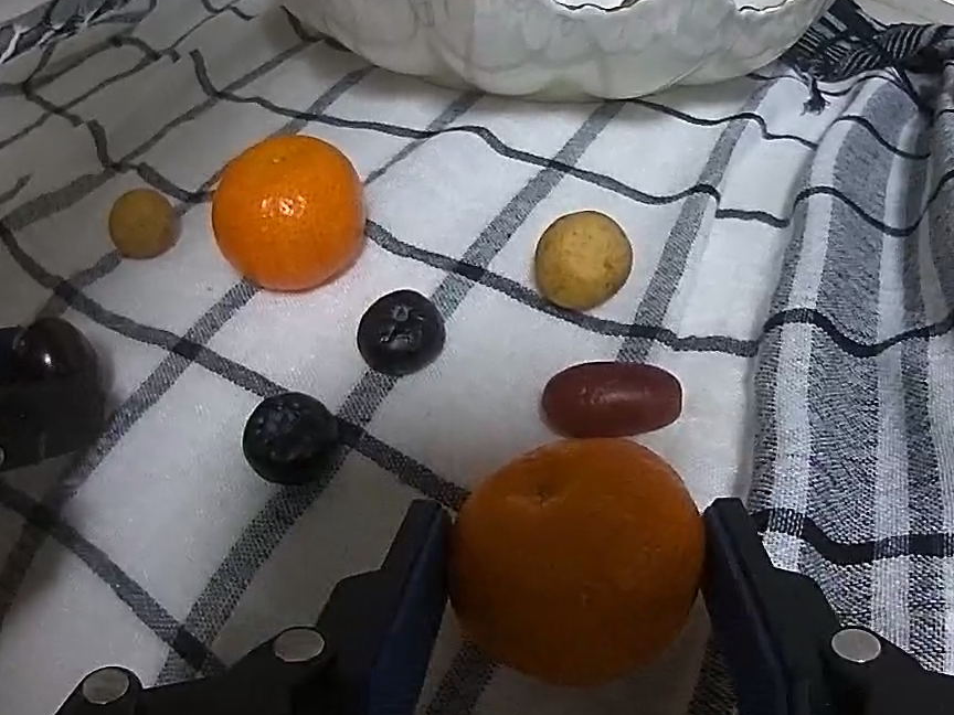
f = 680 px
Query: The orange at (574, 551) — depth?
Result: 10.1 cm.
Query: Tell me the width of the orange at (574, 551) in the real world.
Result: 4.1 cm.
